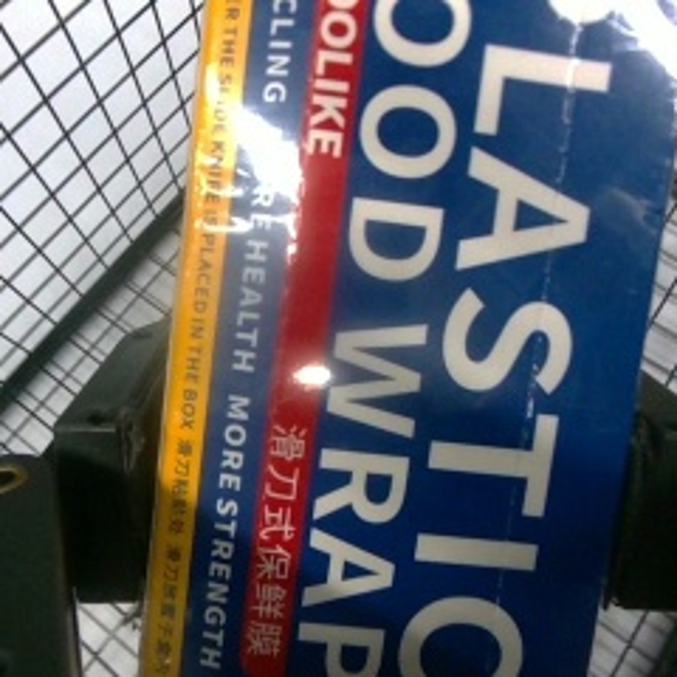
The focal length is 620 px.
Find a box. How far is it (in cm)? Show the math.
Location: (435, 136)
Edges: (176, 313), (639, 361)
Apparent span = √((639 - 176)² + (361 - 313)²) = 465 px
True span ≈ 4.3 cm
Distance from the camera = focal length × true span / apparent span = 620 × 4.3 / 465 = 5.7 cm
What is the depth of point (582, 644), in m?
0.061
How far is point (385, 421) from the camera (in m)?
0.057
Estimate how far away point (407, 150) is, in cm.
5.4
